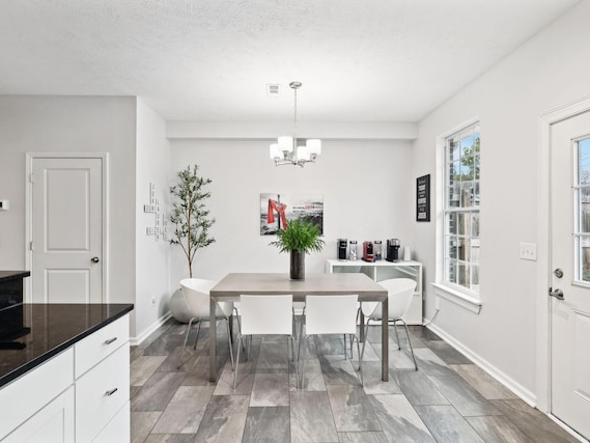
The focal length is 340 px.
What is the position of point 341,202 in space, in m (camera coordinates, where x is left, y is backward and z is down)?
(-0.66, -4.87, -0.27)

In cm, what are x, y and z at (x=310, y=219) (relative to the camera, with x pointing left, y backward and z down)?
(-22, -485, -3)

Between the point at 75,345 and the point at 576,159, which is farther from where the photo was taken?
the point at 576,159

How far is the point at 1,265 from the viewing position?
3595 millimetres

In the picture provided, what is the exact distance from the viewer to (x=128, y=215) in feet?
11.9

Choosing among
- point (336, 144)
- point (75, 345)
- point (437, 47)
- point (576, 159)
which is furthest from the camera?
point (336, 144)

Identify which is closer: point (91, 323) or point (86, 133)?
point (91, 323)

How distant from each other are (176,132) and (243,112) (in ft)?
3.41

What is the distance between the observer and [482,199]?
3.11 meters

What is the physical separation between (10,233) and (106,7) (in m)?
2.75

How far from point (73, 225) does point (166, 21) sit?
244cm

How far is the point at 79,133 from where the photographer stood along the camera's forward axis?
3.64 metres

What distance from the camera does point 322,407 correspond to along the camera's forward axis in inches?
95.2

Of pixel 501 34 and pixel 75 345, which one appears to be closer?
pixel 75 345

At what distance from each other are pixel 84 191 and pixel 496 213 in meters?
4.02

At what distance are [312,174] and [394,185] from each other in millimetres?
1180

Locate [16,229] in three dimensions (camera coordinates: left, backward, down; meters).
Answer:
(2.94, -3.59, 0.09)

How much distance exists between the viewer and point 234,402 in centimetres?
248

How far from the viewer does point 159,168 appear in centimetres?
435

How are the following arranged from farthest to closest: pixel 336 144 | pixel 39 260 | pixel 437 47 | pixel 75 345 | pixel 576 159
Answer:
pixel 336 144
pixel 39 260
pixel 437 47
pixel 576 159
pixel 75 345

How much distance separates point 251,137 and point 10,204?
9.16ft

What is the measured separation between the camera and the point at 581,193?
6.87 feet

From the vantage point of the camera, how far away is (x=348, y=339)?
12.3 feet
